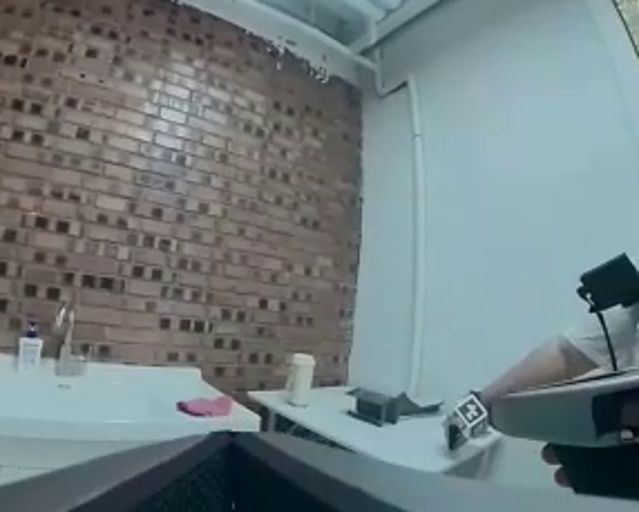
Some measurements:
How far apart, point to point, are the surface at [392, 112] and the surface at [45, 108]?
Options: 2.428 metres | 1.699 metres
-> 1.699 metres
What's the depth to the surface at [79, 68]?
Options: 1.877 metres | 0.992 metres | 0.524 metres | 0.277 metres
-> 0.992 metres
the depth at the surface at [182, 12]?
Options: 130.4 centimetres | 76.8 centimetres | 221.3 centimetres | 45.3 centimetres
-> 130.4 centimetres
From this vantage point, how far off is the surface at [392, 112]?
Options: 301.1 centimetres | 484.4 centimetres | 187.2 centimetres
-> 187.2 centimetres
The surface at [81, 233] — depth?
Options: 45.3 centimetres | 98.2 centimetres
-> 98.2 centimetres
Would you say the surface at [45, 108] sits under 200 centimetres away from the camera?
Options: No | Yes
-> Yes
